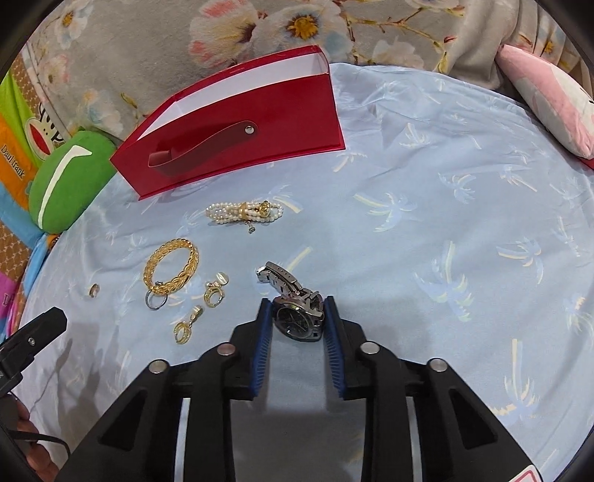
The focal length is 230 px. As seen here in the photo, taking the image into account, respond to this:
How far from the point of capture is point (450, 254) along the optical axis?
129 millimetres

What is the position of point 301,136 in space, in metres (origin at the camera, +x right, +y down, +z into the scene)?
(0.003, -0.126, 0.235)

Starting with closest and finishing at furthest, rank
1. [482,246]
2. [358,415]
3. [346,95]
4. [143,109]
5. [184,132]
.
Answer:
[358,415], [482,246], [184,132], [346,95], [143,109]

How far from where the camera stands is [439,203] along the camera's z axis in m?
0.158

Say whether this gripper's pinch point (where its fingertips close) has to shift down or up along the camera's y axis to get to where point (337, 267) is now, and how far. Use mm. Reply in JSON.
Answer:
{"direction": "up", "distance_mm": 25}

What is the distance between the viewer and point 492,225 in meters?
0.133

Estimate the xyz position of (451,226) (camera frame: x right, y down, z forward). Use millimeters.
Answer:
(113, -17, 143)

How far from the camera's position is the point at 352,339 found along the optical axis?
0.084 meters

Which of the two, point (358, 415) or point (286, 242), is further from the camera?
point (286, 242)

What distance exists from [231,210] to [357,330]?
14.6cm

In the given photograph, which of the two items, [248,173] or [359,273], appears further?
[248,173]

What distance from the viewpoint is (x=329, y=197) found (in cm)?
19.1

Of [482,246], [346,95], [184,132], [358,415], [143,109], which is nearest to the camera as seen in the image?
[358,415]

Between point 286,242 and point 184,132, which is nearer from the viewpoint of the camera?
point 286,242

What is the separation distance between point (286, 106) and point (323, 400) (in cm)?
24.5

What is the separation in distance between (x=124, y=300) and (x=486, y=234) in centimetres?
31.5

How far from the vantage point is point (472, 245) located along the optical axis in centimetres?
12.8

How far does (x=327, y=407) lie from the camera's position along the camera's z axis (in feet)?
0.306

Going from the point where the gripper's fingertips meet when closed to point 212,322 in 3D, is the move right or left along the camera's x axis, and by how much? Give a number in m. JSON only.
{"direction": "left", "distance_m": 0.058}

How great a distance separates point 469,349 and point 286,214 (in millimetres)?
165

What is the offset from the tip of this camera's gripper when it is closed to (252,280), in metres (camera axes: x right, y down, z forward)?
(-0.032, -0.015, 0.024)

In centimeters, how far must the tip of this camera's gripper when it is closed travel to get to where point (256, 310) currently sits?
2.9

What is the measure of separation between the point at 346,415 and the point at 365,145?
25.3 centimetres

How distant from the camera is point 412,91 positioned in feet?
0.955

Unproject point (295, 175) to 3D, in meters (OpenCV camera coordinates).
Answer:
(-0.003, -0.074, 0.224)

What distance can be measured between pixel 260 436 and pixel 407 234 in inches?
6.11

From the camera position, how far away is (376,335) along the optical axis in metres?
0.112
